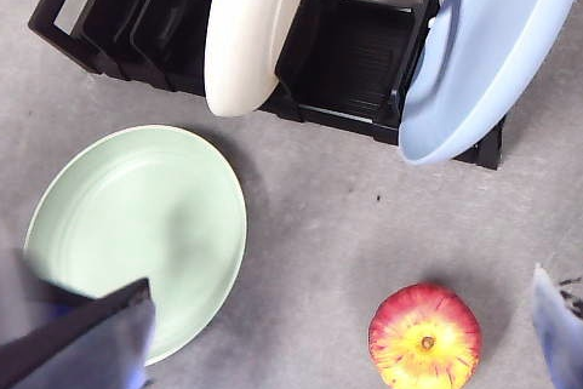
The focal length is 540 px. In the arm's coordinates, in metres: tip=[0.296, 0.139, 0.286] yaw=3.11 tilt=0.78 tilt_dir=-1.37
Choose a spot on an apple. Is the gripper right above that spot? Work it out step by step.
Apple: at (424, 343)
Where the gripper would land: (422, 361)
Gap right in the image ~ 0.002 m
Gap up in the image ~ 0.011 m
Image right, in the arm's axes = (cos(yaw), sin(yaw)) = (cos(3.11), sin(3.11)) = (-1.000, 0.032)
Image up, in the arm's axes = (-sin(yaw), cos(yaw)) = (-0.032, -1.000)
Move = gap right * image right + gap up * image up = 0.002 * (-1.000, 0.032) + 0.011 * (-0.032, -1.000) = (-0.002, -0.011) m
Goal = tip + move = (0.296, 0.139) + (-0.002, -0.011) = (0.294, 0.128) m
Distance to move = sqrt((-0.002)**2 + (-0.011)**2) = 0.011 m
Lined up (within 0.02 m)? 0.011 < 0.02, so yes
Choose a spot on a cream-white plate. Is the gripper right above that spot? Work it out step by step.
Cream-white plate: at (261, 3)
Where the gripper would land: (422, 361)
Gap right in the image ~ -0.073 m
Gap up in the image ~ 0.183 m
Image right, in the arm's axes = (cos(yaw), sin(yaw)) = (cos(3.11), sin(3.11)) = (-1.000, 0.032)
Image up, in the arm's axes = (-sin(yaw), cos(yaw)) = (-0.032, -1.000)
Move = gap right * image right + gap up * image up = -0.073 * (-1.000, 0.032) + 0.183 * (-0.032, -1.000) = (0.067, -0.185) m
Goal = tip + move = (0.296, 0.139) + (0.067, -0.185) = (0.363, -0.046) m
Distance to move = sqrt(0.067**2 + (-0.185)**2) = 0.197 m
Lined up (within 0.02 m)? 0.197 >= 0.02, so no
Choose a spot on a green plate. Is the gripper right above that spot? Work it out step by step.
Green plate: at (138, 233)
Where the gripper would land: (422, 361)
Gap right in the image ~ -0.240 m
Gap up in the image ~ 0.110 m
Image right, in the arm's axes = (cos(yaw), sin(yaw)) = (cos(3.11), sin(3.11)) = (-1.000, 0.032)
Image up, in the arm's axes = (-sin(yaw), cos(yaw)) = (-0.032, -1.000)
Move = gap right * image right + gap up * image up = -0.240 * (-1.000, 0.032) + 0.110 * (-0.032, -1.000) = (0.236, -0.118) m
Goal = tip + move = (0.296, 0.139) + (0.236, -0.118) = (0.532, 0.021) m
Distance to move = sqrt(0.236**2 + (-0.118)**2) = 0.264 m
Lined up (within 0.02 m)? 0.264 >= 0.02, so no
